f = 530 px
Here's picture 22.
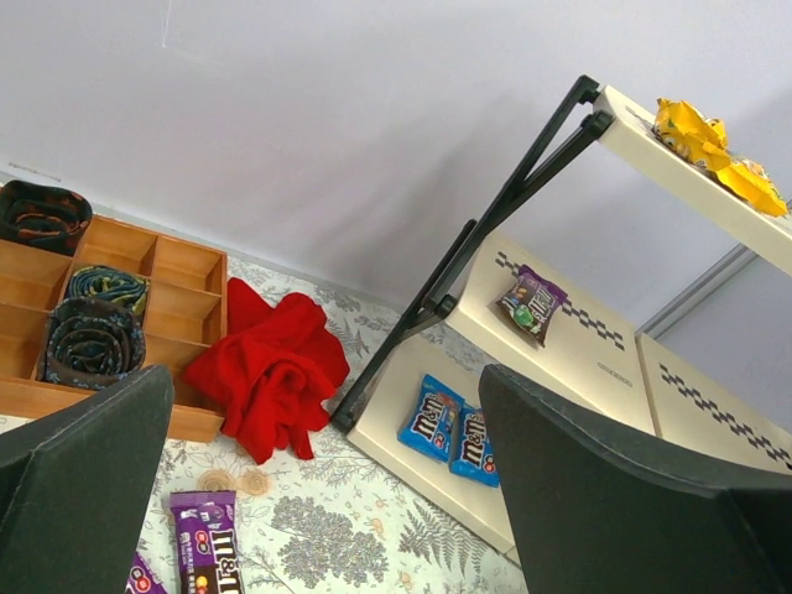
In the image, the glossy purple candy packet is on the left.
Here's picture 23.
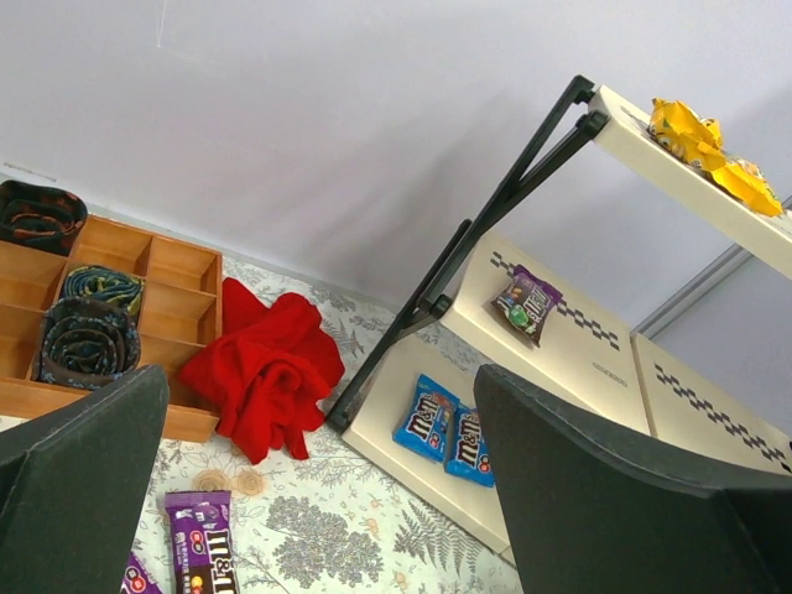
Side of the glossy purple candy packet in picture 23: left.
